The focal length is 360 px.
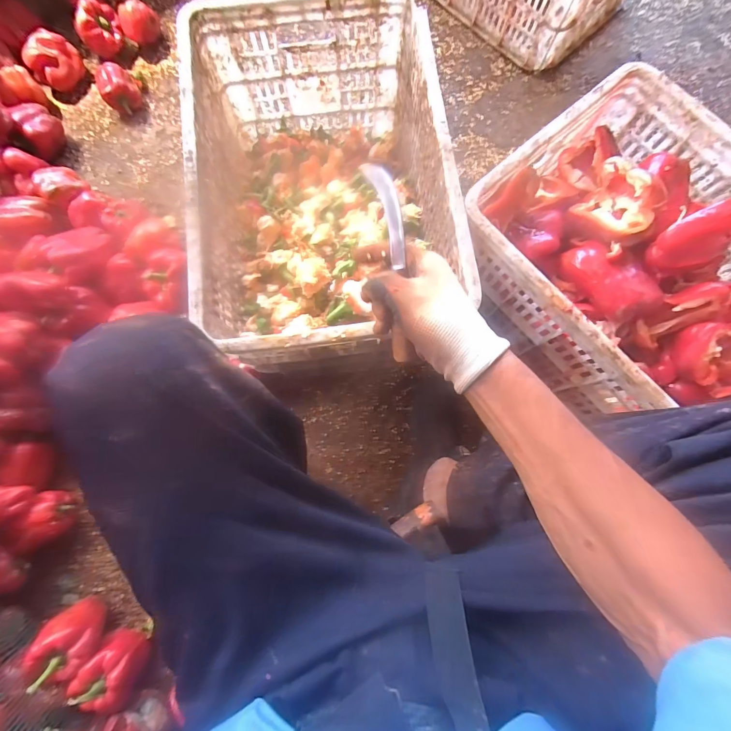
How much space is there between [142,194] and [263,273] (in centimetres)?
47.5

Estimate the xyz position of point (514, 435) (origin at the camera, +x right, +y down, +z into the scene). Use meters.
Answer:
(0.119, 0.056, 0.290)

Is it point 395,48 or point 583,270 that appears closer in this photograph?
point 583,270

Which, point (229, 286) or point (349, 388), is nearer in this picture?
point (229, 286)

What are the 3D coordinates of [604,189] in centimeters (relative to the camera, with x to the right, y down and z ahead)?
(34.7, -25.5, 52.6)

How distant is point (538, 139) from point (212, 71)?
0.529m

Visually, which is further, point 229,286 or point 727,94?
point 727,94

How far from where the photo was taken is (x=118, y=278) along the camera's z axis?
74.4cm

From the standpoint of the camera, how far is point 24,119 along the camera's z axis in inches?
30.17

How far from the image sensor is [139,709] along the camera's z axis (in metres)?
0.613

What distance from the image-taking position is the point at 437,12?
2.825 ft

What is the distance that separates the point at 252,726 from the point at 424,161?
2.280ft

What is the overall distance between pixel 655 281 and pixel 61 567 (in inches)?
45.36

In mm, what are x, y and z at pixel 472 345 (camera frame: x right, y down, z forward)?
(83, -15, 282)

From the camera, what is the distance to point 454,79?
2.718ft

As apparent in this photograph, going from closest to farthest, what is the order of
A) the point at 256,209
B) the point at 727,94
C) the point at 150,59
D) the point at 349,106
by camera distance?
the point at 256,209
the point at 349,106
the point at 727,94
the point at 150,59

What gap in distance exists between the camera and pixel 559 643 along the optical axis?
33.7 centimetres

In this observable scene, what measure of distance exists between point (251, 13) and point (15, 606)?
1.107m

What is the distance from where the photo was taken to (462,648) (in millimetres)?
303

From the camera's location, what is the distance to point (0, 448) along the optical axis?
690 millimetres

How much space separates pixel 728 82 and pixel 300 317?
107.3 cm

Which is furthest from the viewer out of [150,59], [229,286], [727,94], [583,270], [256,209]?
[150,59]

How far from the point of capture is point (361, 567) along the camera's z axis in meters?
0.357
